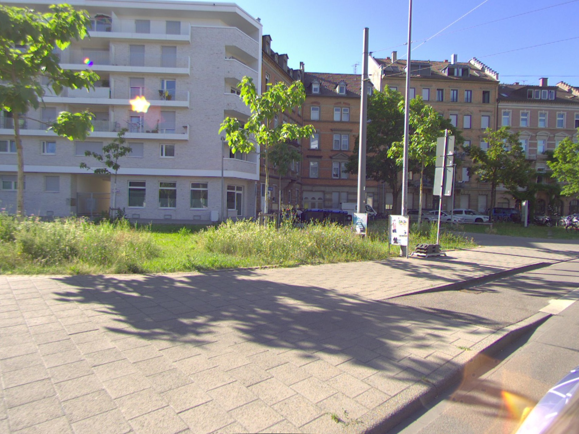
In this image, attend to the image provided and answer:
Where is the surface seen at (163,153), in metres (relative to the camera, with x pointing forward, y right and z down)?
(31.17, -11.14, -5.39)

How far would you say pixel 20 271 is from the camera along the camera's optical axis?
628cm

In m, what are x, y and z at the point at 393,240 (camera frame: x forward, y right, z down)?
(11.50, 3.27, 0.72)

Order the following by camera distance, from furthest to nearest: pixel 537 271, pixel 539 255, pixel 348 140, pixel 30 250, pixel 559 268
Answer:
pixel 348 140
pixel 539 255
pixel 559 268
pixel 537 271
pixel 30 250

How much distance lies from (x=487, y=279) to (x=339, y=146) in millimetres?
40502

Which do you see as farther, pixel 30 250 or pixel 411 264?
pixel 411 264

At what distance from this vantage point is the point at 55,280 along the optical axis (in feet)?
18.9

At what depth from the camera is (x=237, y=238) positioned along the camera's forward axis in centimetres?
959

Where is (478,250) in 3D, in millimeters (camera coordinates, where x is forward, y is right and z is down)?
(13603, 6950, 1200)

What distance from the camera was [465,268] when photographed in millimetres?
9371

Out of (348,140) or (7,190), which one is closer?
(7,190)

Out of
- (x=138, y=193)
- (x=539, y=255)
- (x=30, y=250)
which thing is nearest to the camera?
(x=30, y=250)

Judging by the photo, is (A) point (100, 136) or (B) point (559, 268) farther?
(A) point (100, 136)

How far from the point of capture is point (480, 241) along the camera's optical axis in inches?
703

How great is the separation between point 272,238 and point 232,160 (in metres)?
22.6

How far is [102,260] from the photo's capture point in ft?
23.6

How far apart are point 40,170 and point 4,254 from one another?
2860cm

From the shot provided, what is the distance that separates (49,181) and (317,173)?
30.0m

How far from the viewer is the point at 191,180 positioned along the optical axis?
1248 inches

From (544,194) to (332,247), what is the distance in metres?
52.1

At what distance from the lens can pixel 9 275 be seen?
236 inches

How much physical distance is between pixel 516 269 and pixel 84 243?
11135 millimetres

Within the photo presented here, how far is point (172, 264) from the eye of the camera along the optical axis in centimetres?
743
